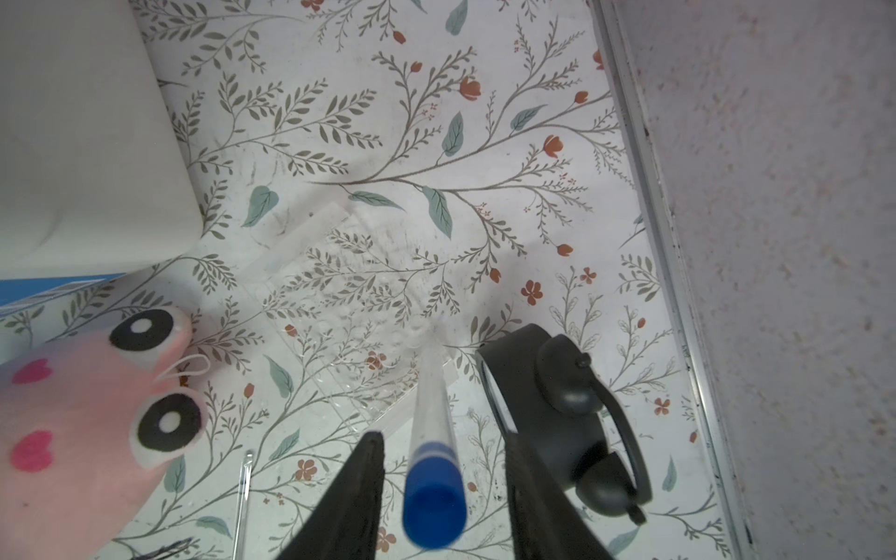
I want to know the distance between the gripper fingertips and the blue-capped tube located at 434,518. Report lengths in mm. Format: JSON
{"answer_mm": 23}
